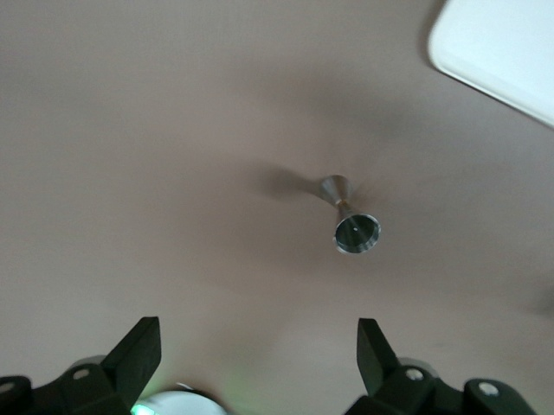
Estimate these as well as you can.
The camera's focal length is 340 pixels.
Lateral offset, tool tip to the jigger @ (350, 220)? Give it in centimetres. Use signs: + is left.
-8.1
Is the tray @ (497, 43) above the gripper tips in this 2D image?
yes
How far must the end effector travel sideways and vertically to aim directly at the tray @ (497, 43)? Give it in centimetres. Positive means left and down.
-24.9, -22.8
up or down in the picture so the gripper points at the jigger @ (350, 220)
up
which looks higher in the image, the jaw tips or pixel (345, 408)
the jaw tips
